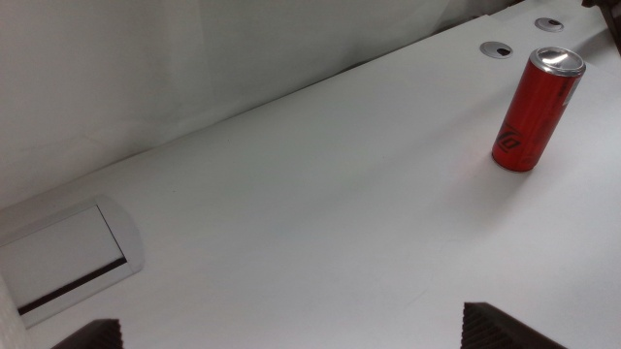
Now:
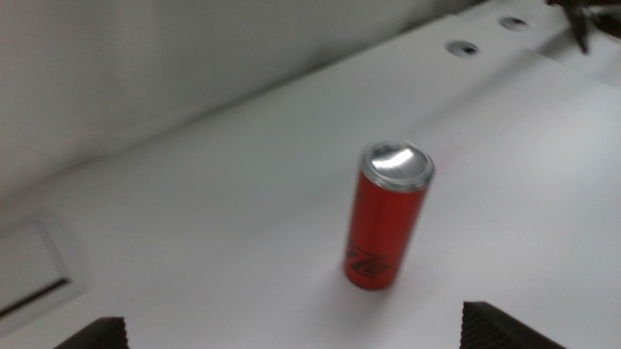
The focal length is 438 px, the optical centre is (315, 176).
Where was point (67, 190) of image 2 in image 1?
[121, 178]
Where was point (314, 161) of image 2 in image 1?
[349, 156]
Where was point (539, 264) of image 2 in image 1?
[565, 261]
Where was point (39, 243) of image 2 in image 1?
[96, 225]
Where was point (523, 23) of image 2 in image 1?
[559, 24]
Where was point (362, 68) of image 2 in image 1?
[396, 67]
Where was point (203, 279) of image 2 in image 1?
[244, 263]
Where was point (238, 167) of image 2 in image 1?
[276, 160]
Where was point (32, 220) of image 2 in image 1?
[90, 204]
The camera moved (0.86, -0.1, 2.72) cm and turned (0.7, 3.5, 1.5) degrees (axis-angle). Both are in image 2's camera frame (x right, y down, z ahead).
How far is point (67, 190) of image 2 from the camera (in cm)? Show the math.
In image 1: (121, 178)
Lens distortion: small
Corrected for the turn = (121, 178) rotated by (-0.7, -3.5, -1.5) degrees = (88, 189)
Disparity in x = 88 - 67 = 21 px
Pixels from centre = 88 - 315 = -227 px
Depth = (focal length × move right - pixels from centre × move ahead) / disparity = (438 × 0.86 - (-227) × 2.72) / 21 = (376.68 - (-617.44)) / 21 = 994.12 / 21 = 47.3 cm
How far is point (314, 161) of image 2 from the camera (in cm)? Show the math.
In image 1: (349, 156)
Lens distortion: small
Corrected for the turn = (349, 156) rotated by (-0.7, -3.5, -1.5) degrees = (322, 161)
Disparity in x = 322 - 314 = 8 px, too small to triangulate
Depth by eye ≈ 49.3 cm
